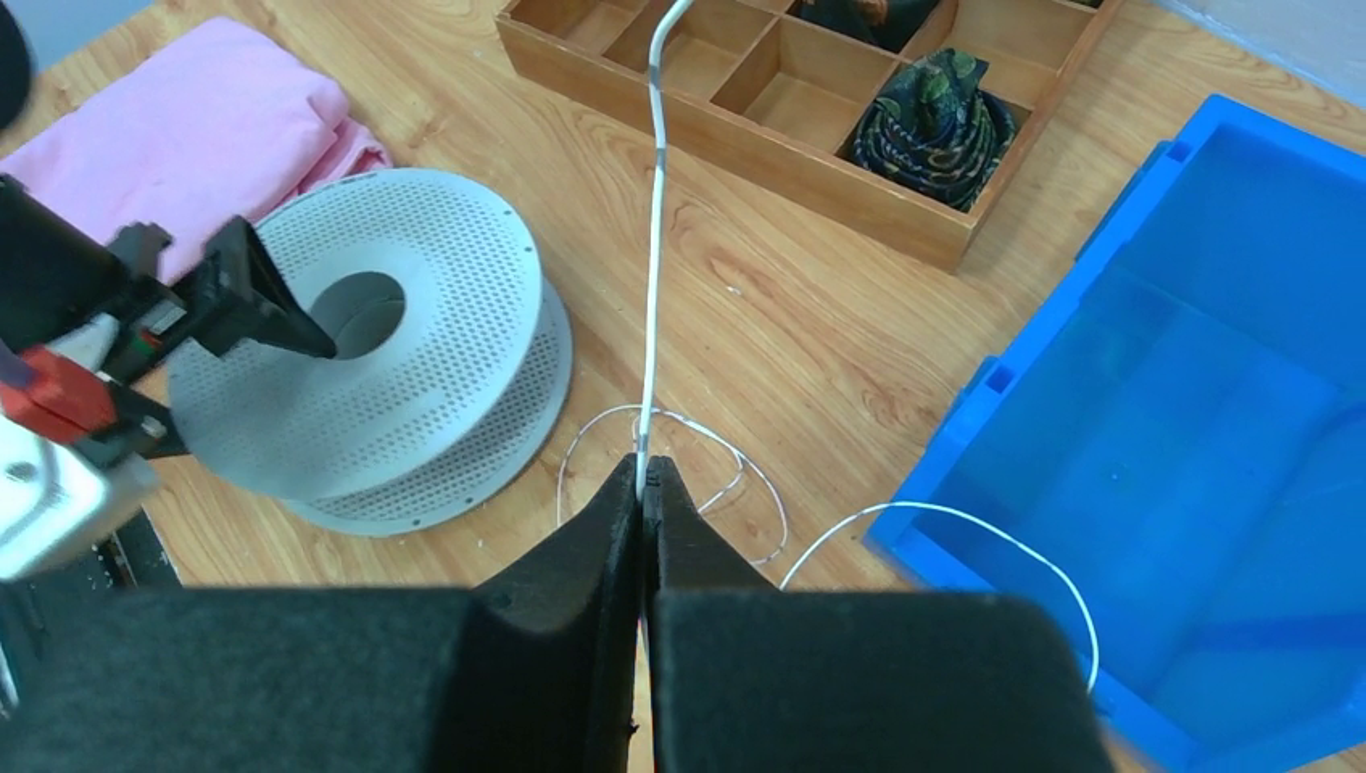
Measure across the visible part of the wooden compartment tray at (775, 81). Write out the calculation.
Actual size ≈ 21.9 cm
Edges: (669, 135), (1038, 135)
Apparent size = 1038 − 669 = 369 px
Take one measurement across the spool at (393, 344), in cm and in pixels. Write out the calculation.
Actual size ≈ 19.4 cm
Edges: (286, 507), (493, 193)
Apparent size = √((493 − 286)² + (507 − 193)²) = 376 px
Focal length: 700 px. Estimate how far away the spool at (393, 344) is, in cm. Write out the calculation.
Distance = focal length × actual size / apparent size = 700 × 19.4 / 376 = 36.1 cm
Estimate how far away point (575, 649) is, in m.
0.05
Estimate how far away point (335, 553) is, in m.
0.39
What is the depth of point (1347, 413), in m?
0.34
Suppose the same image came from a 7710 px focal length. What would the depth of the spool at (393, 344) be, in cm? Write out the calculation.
Distance = focal length × actual size / apparent size = 7710 × 19.4 / 376 = 397.8 cm
